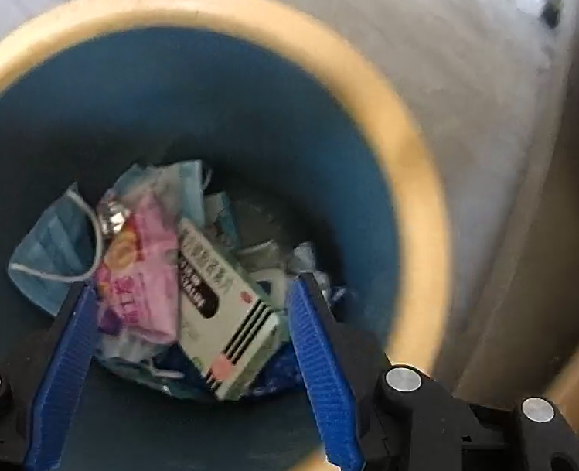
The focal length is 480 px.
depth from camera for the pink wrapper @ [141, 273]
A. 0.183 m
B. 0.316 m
B
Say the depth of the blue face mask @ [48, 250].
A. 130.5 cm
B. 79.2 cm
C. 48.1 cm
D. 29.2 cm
D
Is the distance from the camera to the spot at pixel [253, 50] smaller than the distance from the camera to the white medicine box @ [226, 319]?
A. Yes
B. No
A
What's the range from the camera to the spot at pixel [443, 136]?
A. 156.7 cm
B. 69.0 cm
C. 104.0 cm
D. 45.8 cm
D
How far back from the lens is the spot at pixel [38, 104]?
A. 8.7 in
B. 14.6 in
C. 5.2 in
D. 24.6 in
A
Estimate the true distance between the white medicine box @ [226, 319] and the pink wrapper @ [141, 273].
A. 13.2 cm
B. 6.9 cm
B
